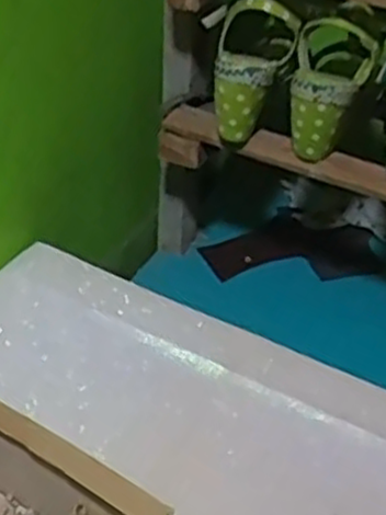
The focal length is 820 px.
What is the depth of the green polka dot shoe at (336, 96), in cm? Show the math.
Edges: (345, 18), (315, 163)
Real size parallel to the image plane ≈ 14.7 cm
Apparent size = √((345 - 315)² + (163 - 18)²) = 148 px
Distance from the camera = focal length · real size / apparent size = 820 · 14.7 / 148 = 81.4 cm
